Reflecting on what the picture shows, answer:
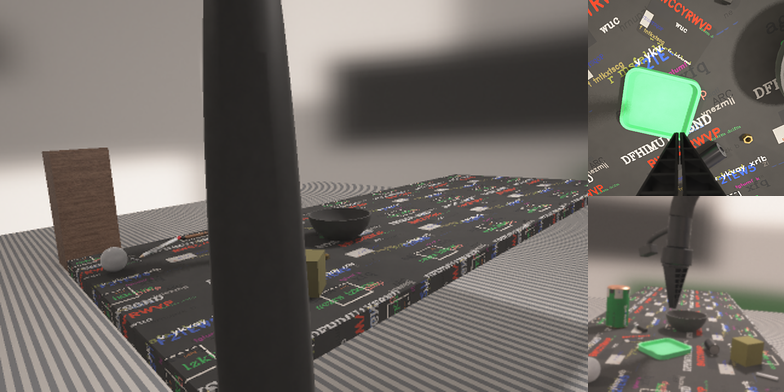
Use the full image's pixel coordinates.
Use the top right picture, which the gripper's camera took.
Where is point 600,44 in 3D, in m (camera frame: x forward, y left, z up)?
(0.204, 0.112, 0.069)

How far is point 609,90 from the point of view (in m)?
0.23

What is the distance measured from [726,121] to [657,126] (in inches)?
4.18

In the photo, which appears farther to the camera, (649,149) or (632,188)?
(632,188)

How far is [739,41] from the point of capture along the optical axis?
0.691 feet

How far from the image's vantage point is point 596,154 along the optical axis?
26.2 centimetres

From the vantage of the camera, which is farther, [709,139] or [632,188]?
[632,188]

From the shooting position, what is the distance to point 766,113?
9.71 inches

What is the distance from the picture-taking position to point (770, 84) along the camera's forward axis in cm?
23.1

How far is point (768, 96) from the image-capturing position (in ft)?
0.78

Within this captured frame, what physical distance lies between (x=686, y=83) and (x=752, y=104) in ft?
0.34

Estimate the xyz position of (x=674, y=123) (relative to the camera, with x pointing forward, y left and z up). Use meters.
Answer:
(0.244, 0.017, -0.039)

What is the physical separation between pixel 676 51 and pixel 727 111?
11.4 centimetres

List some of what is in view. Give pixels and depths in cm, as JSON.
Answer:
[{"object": "battery", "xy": [713, 155], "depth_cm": 24.1}, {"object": "tray", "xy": [658, 102], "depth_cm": 23.1}, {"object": "nut", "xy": [747, 140], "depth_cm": 25.8}, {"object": "card", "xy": [676, 29], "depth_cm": 20.1}]

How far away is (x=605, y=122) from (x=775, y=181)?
0.30 metres

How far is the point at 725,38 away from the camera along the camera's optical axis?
20.9 cm

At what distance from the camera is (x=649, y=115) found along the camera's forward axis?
0.780 feet

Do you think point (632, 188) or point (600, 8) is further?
point (632, 188)
